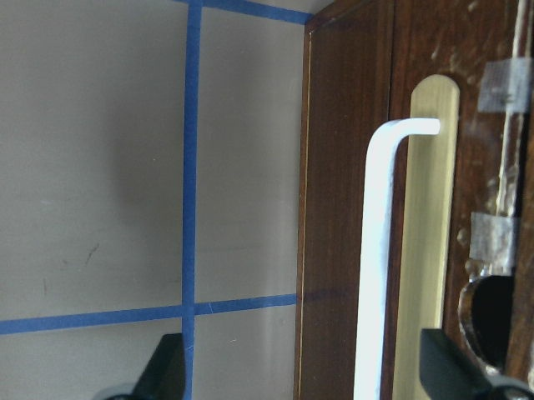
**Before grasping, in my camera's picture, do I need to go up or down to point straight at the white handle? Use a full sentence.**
For pointing at the white handle, the required shift in the wrist image is up.

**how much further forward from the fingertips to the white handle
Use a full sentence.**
Counting only the direction the gripper points, the white handle is ahead of the jaw tips by 0.021 m.

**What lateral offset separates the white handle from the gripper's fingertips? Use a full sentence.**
The left-right offset of the white handle with respect to the end effector is 0.040 m right.

